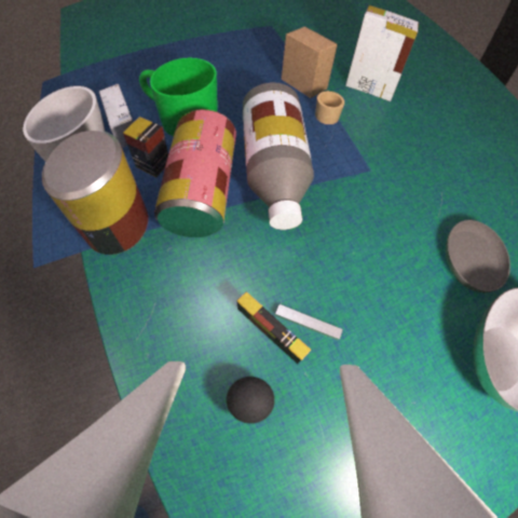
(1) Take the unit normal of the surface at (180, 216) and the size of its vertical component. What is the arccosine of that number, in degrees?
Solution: 90
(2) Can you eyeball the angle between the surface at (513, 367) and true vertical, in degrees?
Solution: 90
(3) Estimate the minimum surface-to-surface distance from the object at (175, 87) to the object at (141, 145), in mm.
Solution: 31
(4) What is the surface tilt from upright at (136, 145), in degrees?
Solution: 1
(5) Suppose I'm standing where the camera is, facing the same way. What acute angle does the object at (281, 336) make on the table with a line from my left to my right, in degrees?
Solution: 44
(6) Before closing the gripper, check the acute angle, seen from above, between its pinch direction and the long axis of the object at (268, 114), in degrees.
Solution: 84
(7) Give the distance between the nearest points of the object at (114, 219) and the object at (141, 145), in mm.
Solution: 34
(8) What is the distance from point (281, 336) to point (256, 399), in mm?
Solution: 59
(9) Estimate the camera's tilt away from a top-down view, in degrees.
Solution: 24
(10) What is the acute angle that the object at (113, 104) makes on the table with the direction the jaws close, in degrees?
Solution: 61
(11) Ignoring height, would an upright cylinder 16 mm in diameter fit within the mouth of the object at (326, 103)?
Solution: yes
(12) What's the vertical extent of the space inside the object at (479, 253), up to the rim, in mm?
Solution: 15
